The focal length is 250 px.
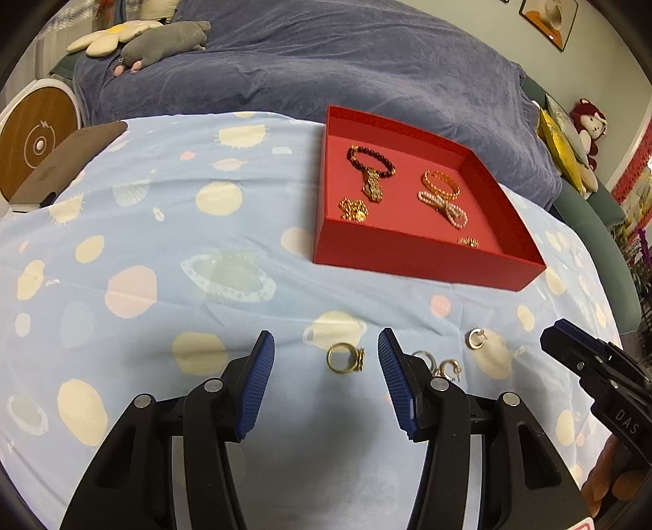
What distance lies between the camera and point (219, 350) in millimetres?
137

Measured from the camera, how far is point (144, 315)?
0.136m

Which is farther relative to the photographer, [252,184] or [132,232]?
[252,184]

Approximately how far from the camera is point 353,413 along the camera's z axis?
13.6cm

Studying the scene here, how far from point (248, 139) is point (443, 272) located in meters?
0.273

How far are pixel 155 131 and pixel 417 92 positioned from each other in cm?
85.4

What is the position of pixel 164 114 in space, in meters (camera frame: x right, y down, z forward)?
(-0.552, -0.543, 0.595)

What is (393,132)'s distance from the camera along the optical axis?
317mm

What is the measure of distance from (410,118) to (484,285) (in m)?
0.694

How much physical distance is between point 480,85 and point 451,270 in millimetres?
1349

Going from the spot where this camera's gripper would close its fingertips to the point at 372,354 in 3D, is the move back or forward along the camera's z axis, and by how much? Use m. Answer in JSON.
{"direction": "forward", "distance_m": 0.030}

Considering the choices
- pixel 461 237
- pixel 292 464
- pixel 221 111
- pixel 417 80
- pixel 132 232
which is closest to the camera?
pixel 292 464

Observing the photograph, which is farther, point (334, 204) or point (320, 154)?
point (320, 154)

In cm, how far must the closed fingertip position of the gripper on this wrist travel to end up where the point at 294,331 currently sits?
3.3

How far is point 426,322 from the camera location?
180 millimetres

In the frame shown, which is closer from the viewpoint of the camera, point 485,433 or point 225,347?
point 485,433

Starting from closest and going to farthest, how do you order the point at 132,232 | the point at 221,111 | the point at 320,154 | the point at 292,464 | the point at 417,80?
the point at 292,464, the point at 132,232, the point at 320,154, the point at 221,111, the point at 417,80

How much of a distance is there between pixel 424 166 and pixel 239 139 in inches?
10.39

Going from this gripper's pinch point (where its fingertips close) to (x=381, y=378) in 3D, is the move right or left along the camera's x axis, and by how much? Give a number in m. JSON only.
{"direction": "right", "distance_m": 0.035}

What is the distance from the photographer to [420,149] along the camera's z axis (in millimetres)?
336

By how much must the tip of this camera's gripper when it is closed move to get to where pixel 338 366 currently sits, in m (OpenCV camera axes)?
(0.007, 0.023, 0.021)

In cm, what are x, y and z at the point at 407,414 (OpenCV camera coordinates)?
(2.6, 4.6, 7.1)

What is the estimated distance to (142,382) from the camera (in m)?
0.112

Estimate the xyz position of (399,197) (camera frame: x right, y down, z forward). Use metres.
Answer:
(0.083, -0.087, 0.272)

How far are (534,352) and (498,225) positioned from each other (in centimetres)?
16.6

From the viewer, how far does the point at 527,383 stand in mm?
168

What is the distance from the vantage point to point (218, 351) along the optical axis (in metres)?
0.137
